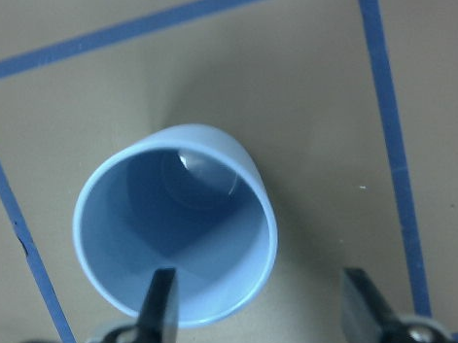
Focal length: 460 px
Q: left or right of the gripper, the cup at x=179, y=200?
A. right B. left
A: B
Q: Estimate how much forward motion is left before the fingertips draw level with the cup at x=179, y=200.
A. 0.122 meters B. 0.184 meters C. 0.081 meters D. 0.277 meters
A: A
